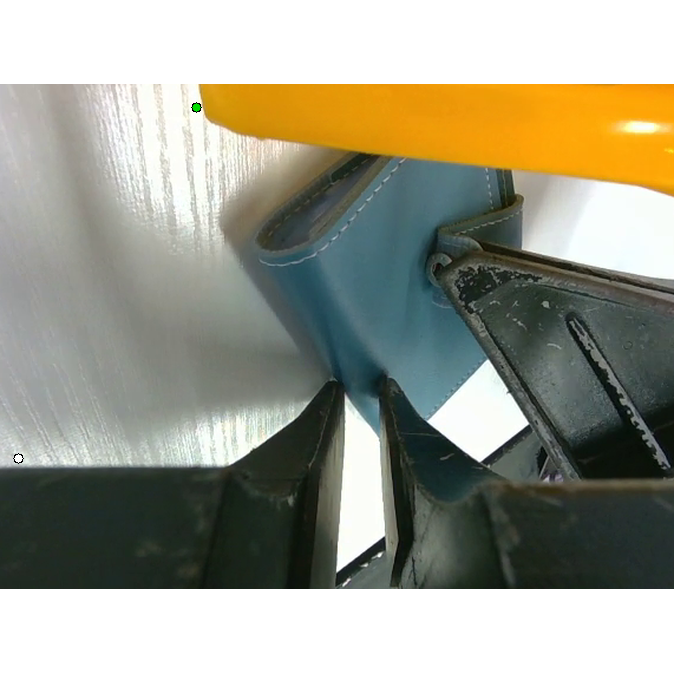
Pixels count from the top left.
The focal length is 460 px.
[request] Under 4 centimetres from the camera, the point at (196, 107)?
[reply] no
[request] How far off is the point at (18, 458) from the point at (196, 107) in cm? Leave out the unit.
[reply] 7.8
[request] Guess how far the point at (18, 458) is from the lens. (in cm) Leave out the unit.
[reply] 9.6
